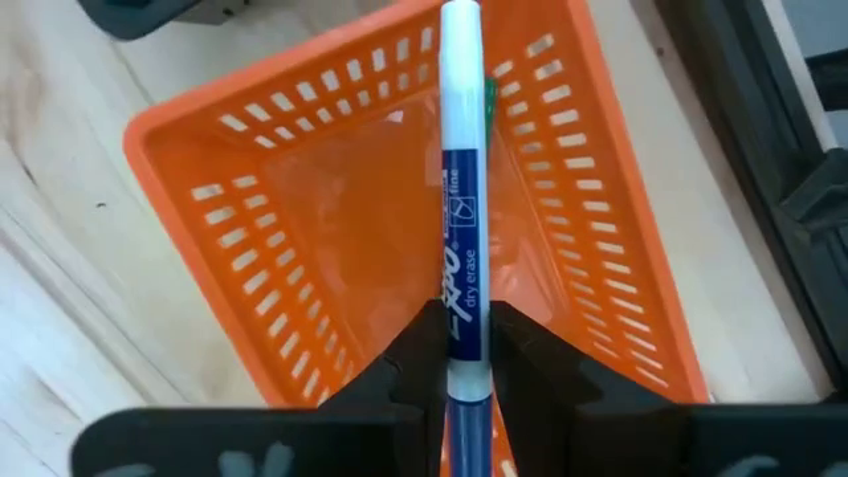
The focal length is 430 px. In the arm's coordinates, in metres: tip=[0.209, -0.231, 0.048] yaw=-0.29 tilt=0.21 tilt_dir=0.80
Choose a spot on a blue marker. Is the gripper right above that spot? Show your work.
Blue marker: pixel (460, 199)
Spot straight below the gripper: (467, 313)
Error right in the picture ≈ -0.004 m
Error up in the picture ≈ 0.029 m
Picture right, in the arm's axes = (cos(yaw), sin(yaw)) = (cos(-0.29), sin(-0.29)) = (0.958, -0.286)
Picture up, in the arm's axes = (-sin(yaw), cos(yaw)) = (0.286, 0.958)
Move = error right × picture right + error up × picture up = -0.004 × (0.958, -0.286) + 0.029 × (0.286, 0.958) = (0.004, 0.029) m
Target = tip + move = (0.209, -0.231) + (0.004, 0.029) = (0.213, -0.202) m
Length of the move = √(0.004² + 0.029²) = 0.029 m
Lined up (within 0.02 m)? 0.029 ≥ 0.02, so no
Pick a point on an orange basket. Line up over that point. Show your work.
Orange basket: pixel (253, 239)
Spot straight below the gripper: (467, 313)
Error right in the picture ≈ -0.060 m
Error up in the picture ≈ 0.015 m
Picture right, in the arm's axes = (cos(yaw), sin(yaw)) = (cos(-0.29), sin(-0.29)) = (0.958, -0.286)
Picture up, in the arm's axes = (-sin(yaw), cos(yaw)) = (0.286, 0.958)
Move = error right × picture right + error up × picture up = -0.060 × (0.958, -0.286) + 0.015 × (0.286, 0.958) = (-0.053, 0.032) m
Target = tip + move = (0.209, -0.231) + (-0.053, 0.032) = (0.156, -0.199) m
Length of the move = √((-0.053)² + 0.032²) = 0.062 m
Lined up to begin with (within 0.02 m)? 0.062 ≥ 0.02, so no
